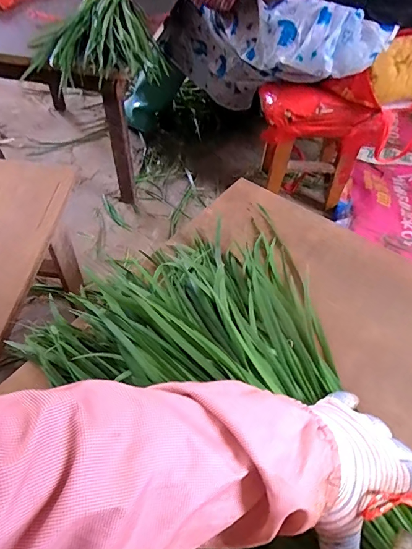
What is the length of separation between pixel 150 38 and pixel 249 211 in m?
0.632

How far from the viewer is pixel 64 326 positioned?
0.411m

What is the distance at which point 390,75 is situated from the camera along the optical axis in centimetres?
90.6

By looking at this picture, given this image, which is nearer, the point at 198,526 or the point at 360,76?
the point at 198,526

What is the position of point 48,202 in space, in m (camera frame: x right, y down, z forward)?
(-0.270, -0.121, 0.659)

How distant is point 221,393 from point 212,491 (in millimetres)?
60

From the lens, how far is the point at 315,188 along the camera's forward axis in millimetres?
1318

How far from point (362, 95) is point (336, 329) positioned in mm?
683

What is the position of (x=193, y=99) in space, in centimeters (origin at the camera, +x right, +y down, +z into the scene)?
(-4.9, -64.6, 151.4)

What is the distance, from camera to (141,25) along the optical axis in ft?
3.137

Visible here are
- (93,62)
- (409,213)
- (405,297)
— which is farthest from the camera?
(409,213)

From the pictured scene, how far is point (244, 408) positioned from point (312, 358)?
0.186m

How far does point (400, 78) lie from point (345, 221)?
37.0cm

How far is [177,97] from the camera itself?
1.484 metres

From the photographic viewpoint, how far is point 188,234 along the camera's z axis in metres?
0.539

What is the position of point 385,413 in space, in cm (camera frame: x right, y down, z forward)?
(18.3, 14.4, 39.1)

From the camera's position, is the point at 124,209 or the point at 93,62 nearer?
the point at 93,62

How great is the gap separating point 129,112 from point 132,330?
4.141 feet

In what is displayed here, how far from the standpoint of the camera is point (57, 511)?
158mm

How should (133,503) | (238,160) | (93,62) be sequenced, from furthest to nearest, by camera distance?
(238,160)
(93,62)
(133,503)

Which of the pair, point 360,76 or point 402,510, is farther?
point 360,76

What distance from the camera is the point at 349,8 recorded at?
2.836 ft

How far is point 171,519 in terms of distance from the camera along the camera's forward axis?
189mm
